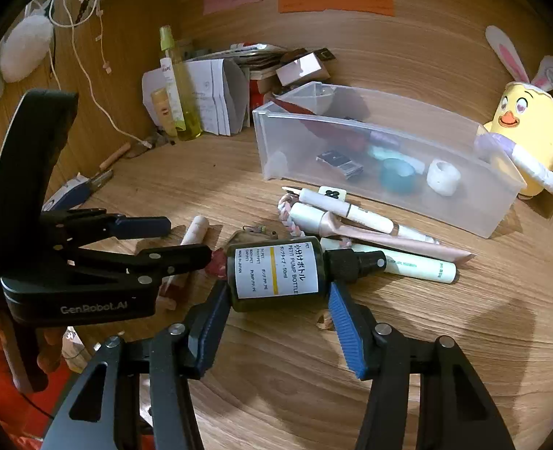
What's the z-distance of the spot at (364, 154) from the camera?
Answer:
Around 17.2 cm.
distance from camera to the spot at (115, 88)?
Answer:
Around 29.8 cm.
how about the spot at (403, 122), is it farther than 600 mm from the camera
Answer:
No.
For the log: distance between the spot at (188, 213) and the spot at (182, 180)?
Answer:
Around 7.1 cm.
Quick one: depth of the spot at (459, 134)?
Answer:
Around 21.7 cm.
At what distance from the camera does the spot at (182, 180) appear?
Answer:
Around 26.3 cm.
